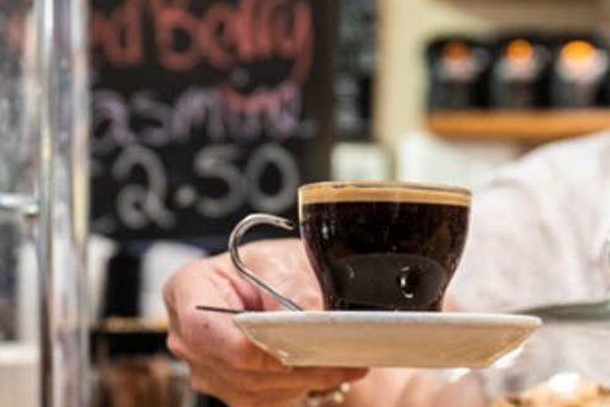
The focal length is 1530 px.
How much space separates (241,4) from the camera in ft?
10.3

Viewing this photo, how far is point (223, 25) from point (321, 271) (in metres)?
2.30

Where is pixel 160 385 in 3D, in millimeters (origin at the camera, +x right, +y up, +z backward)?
(-201, -253, -2133)

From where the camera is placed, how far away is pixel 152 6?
10.4ft

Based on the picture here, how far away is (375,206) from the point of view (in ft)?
2.75

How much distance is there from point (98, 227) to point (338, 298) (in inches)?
91.2

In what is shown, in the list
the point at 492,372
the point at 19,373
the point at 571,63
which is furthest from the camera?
the point at 571,63

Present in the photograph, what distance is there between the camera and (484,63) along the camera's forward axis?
4.07 meters

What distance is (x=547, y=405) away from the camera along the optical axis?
3.51ft

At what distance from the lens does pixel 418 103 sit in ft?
14.4

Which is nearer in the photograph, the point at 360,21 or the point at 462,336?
the point at 462,336

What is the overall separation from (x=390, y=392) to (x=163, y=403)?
0.74m

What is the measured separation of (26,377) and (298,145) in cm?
136

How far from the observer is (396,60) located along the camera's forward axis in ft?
14.4

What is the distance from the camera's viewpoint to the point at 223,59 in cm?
313

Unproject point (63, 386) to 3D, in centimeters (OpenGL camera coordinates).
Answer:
(-21, -16, -133)

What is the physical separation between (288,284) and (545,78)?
9.88ft

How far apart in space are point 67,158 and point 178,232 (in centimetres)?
178

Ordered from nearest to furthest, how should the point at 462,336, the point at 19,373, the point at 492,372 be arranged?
the point at 462,336
the point at 492,372
the point at 19,373

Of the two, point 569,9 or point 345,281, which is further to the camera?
point 569,9

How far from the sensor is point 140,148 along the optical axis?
3.16m

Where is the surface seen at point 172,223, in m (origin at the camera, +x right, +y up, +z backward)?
(-0.27, -0.04, -3.13)

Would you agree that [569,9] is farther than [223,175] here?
Yes
